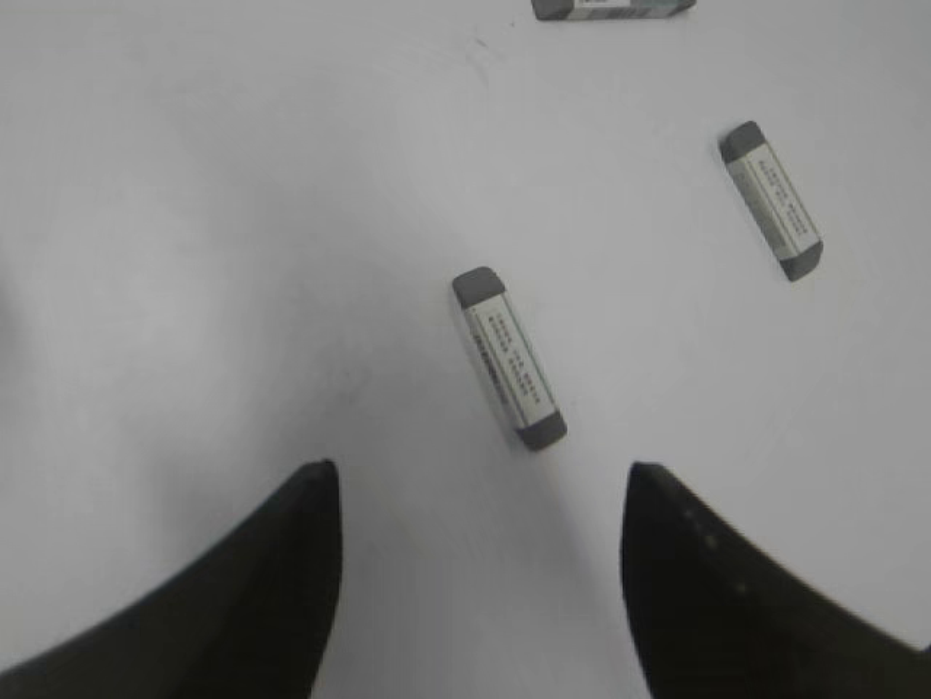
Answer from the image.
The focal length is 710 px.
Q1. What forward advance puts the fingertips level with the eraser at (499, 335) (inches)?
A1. ~5.1 in

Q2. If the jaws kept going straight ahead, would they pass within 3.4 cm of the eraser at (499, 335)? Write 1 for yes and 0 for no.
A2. 1

